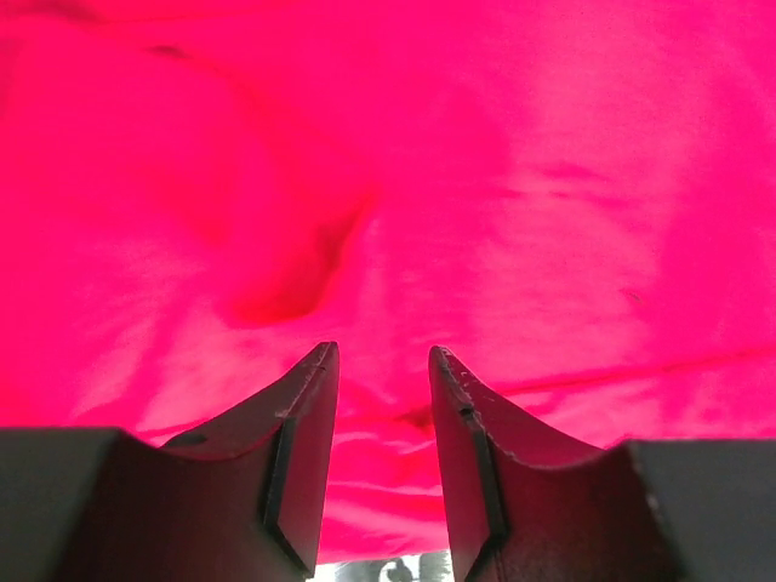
- gripper lateral delta to the crimson cloth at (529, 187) (cm; count left as positive): -7.1
- the crimson cloth z-depth (cm): 23.7
